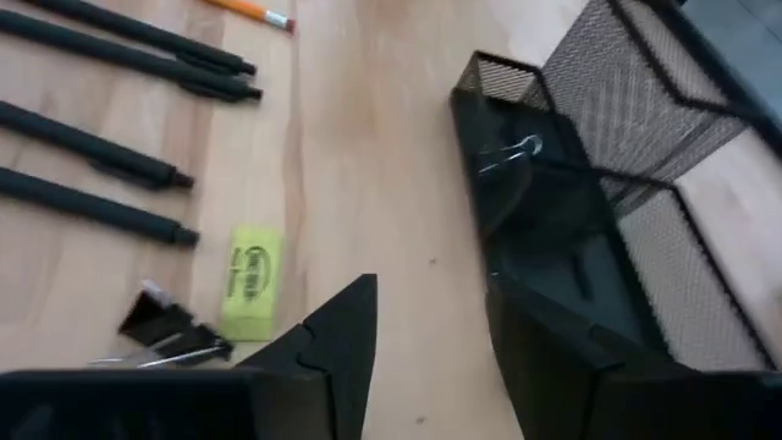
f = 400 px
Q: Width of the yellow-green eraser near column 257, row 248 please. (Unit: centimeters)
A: 2.1
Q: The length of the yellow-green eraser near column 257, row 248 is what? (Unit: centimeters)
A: 5.0
